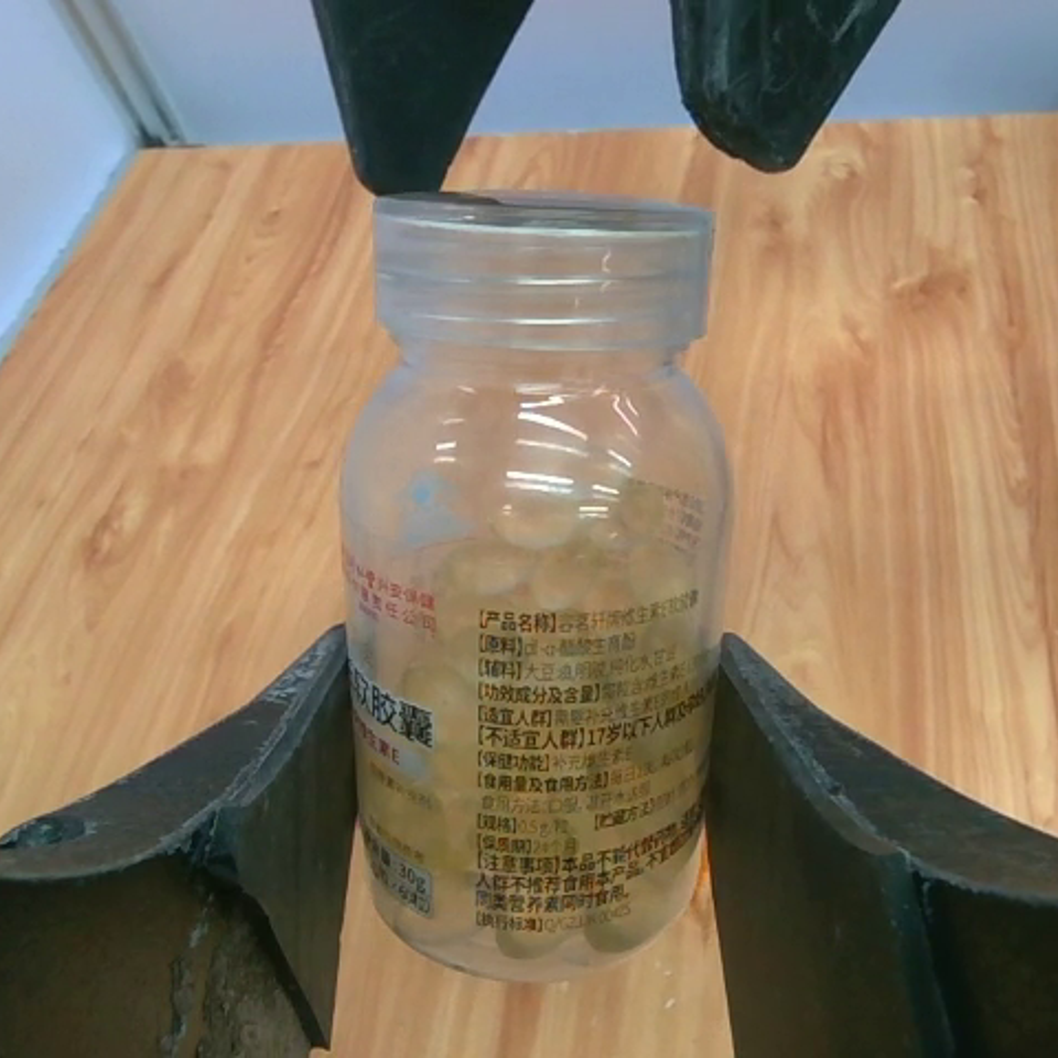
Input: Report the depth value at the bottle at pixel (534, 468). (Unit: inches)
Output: 4
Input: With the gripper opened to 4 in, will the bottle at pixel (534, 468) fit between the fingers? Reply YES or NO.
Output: YES
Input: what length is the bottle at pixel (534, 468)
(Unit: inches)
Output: 4
